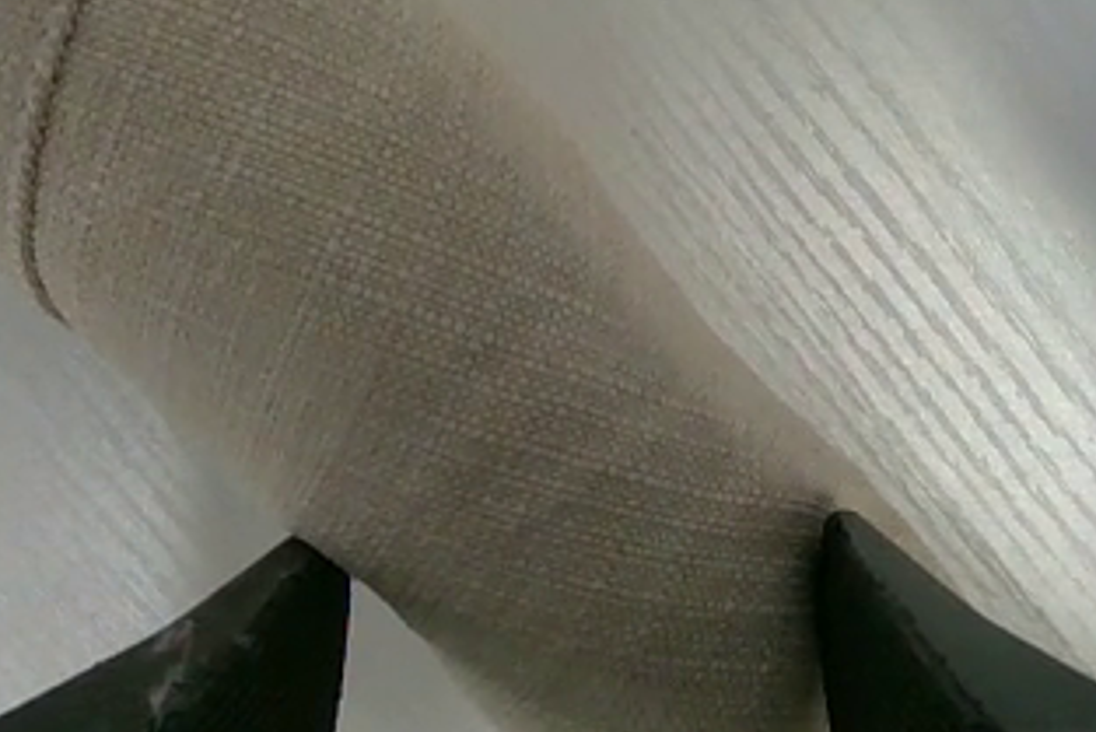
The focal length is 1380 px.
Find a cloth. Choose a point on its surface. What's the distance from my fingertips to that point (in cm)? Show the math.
Where the fingertips would meet: pixel (571, 528), depth ≈ 14.9 cm
Cloth: pixel (173, 78), depth ≈ 12.3 cm
Forward = object depth − fingertip depth = 12.3 − 14.9 = -2.6 cm
Right of the fingertips ≈ -3.6 cm
Down from the fingertips ≈ -4.4 cm
Distance = √(forward² + right² + down²) = √((-2.6)² + (-3.6)² + (-4.4)²) = 6.3 cm
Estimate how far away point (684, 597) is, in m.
0.140
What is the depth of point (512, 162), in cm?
13.5
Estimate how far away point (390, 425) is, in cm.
13.3
